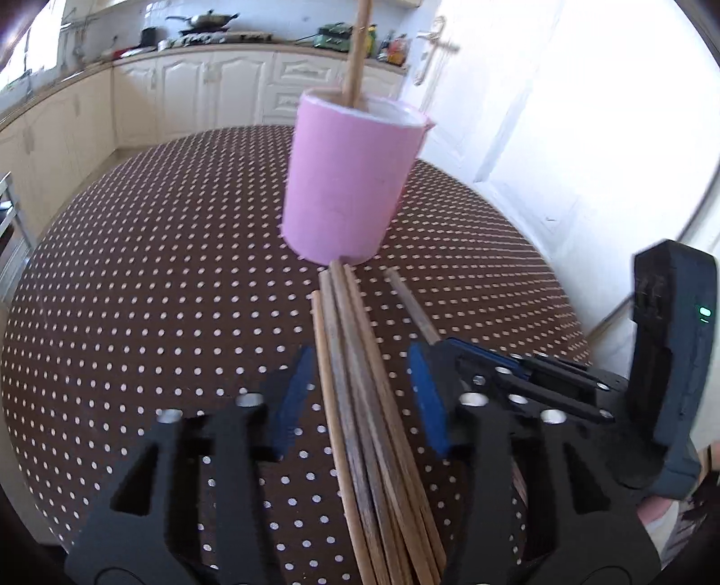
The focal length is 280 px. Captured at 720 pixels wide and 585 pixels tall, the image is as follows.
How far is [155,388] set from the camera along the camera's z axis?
111 mm

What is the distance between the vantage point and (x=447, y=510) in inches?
4.27

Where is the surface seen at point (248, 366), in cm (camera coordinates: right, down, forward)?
(-6.3, 4.8, 13.9)

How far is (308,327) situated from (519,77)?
54.9 cm

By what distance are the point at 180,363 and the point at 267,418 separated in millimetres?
93

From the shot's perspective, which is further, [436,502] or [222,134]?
[222,134]

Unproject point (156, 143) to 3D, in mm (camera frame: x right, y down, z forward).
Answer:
(-1453, -949, 1386)

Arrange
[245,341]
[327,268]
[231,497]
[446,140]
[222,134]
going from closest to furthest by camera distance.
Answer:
[231,497], [245,341], [327,268], [222,134], [446,140]

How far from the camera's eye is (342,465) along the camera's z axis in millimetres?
110

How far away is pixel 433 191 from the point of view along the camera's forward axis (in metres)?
0.342

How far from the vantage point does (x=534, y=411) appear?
66mm

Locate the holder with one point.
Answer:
(348, 180)

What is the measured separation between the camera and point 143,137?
1.309m

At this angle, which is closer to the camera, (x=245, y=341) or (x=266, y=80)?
(x=245, y=341)

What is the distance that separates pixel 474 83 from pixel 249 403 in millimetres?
673

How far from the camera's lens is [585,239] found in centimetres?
30.9

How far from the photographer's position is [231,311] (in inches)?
6.21

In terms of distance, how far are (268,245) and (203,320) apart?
0.079m
